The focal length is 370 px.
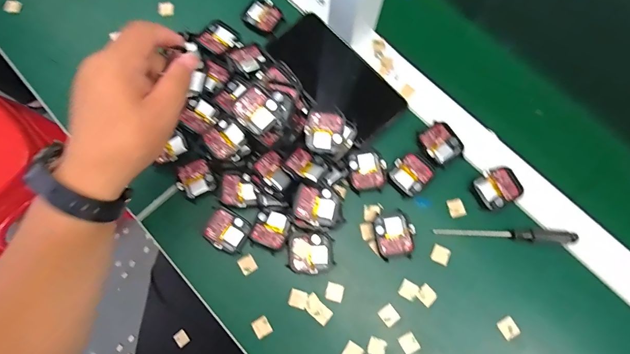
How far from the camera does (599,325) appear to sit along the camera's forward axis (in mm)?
357

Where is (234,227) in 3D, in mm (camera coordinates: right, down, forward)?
(-82, 52, 367)

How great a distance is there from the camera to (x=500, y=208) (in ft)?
1.255

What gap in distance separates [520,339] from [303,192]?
9.72 inches

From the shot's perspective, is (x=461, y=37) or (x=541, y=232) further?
(x=461, y=37)

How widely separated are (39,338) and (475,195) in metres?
0.415

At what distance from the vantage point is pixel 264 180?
34.8 centimetres

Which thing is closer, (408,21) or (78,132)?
(78,132)

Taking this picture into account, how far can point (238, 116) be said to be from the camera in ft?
1.088

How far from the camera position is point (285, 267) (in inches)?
14.17

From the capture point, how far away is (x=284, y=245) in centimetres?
36.2

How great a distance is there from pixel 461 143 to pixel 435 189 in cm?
5.6

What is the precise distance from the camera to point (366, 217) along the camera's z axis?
14.99 inches

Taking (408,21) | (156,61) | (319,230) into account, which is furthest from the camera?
(408,21)

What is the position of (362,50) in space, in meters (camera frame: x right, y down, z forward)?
(0.053, -0.144, 0.426)

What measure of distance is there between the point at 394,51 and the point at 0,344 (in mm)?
463

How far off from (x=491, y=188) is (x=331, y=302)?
19.8 cm

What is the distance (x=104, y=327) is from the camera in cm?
98.8

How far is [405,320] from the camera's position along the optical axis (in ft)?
1.167

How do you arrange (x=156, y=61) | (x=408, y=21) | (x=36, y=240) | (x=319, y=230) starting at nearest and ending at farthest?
1. (x=36, y=240)
2. (x=156, y=61)
3. (x=319, y=230)
4. (x=408, y=21)

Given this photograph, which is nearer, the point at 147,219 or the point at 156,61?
the point at 156,61

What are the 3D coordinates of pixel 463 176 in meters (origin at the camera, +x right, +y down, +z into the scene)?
(0.154, 0.000, 0.392)

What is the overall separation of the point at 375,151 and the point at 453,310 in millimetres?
173
